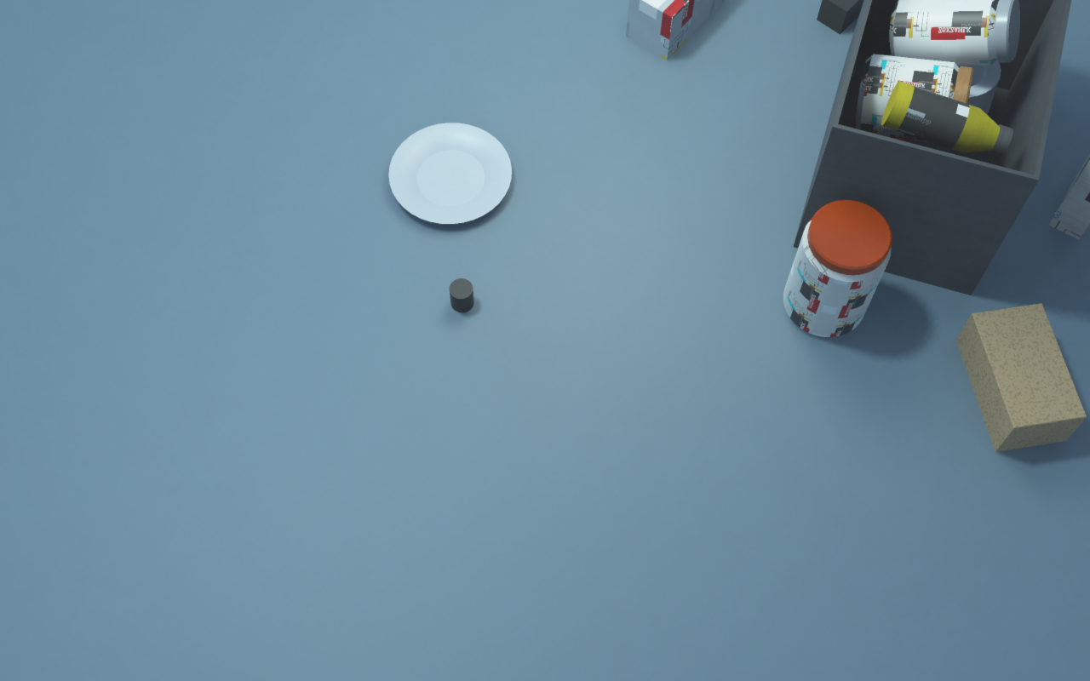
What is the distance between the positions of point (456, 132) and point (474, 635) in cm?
58.9

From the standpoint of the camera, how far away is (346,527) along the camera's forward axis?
1317 millimetres

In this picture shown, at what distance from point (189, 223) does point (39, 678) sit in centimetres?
51.7

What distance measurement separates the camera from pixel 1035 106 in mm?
1364

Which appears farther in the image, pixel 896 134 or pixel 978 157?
pixel 978 157

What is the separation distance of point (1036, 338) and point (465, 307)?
0.596 metres

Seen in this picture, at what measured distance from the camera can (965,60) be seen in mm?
1401

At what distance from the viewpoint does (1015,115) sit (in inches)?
58.04

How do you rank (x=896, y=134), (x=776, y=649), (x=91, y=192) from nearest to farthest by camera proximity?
(x=776, y=649)
(x=896, y=134)
(x=91, y=192)

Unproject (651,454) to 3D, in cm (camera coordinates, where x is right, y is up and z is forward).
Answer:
(10.9, -11.7, 135.6)

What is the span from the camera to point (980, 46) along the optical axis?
4.519 ft

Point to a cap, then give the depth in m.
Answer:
(461, 295), 1.407 m

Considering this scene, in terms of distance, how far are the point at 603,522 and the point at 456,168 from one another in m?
0.456

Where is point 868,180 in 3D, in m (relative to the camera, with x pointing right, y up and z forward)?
(0.327, 0.162, 1.334)

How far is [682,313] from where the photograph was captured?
143.4 cm

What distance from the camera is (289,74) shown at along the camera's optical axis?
1585 millimetres

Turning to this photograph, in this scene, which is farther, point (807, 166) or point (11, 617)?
point (807, 166)

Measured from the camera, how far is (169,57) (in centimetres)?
159.6

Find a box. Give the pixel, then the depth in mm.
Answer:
[1019, 377], 1333 mm
